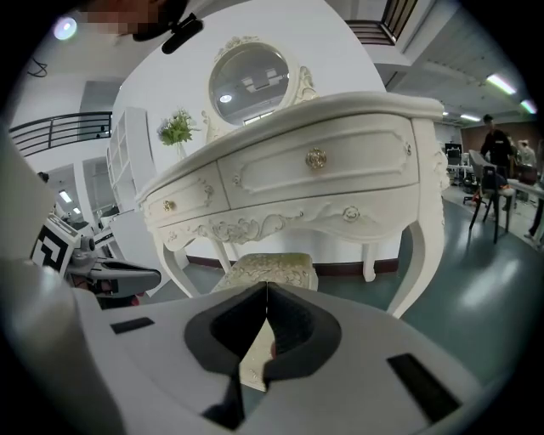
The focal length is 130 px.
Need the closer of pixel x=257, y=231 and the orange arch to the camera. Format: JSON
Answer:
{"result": null}
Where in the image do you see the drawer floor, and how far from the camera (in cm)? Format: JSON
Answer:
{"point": null, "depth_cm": null}
How far away does pixel x=284, y=253 sit from the point where this was shot? [cm] Format: JSON
Answer:
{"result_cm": 39.8}
Measure how far pixel x=215, y=109 and pixel x=221, y=275 are from each other. [cm] Format: JSON
Answer:
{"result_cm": 122.5}
